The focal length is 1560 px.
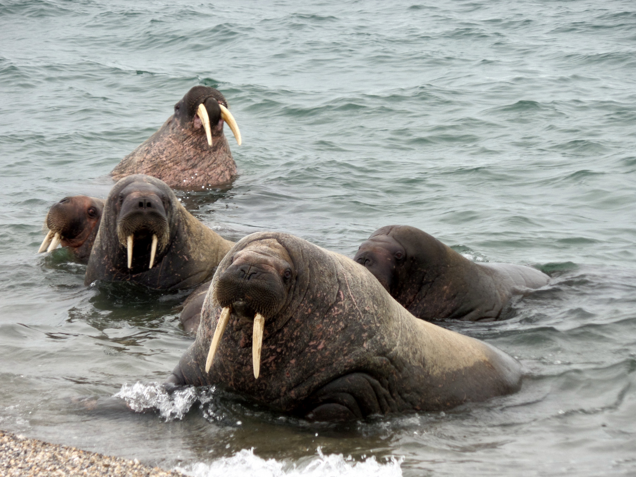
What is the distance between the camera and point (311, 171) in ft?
85.9

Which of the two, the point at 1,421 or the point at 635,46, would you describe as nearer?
the point at 1,421

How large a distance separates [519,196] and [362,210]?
270 cm

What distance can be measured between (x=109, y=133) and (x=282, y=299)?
82.1 ft

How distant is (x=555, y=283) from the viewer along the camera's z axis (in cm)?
1515

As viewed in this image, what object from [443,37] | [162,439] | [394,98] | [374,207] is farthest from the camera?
[443,37]

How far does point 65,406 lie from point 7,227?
1040 centimetres

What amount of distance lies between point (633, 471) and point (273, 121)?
27.2 meters

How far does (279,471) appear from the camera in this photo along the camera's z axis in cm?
782

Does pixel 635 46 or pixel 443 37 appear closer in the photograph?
pixel 635 46

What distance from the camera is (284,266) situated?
8.45 metres

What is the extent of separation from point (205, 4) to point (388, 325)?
59517mm

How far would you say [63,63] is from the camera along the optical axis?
156ft

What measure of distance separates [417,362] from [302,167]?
17.4 metres

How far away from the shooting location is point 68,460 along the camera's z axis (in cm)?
769

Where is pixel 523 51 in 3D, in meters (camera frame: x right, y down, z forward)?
(6.24, -5.69, 47.50)

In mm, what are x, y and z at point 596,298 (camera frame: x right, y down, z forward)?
(2585, 560, 14503)

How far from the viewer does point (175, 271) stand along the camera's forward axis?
14093 mm

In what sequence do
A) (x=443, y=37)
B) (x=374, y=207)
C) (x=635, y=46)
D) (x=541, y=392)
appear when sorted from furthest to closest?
(x=443, y=37), (x=635, y=46), (x=374, y=207), (x=541, y=392)

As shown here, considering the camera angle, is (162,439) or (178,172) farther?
(178,172)

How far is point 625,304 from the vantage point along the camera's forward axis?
556 inches

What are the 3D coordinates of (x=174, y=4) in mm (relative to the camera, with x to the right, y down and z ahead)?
(-6050, -9862, 65919)

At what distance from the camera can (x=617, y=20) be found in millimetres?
51341
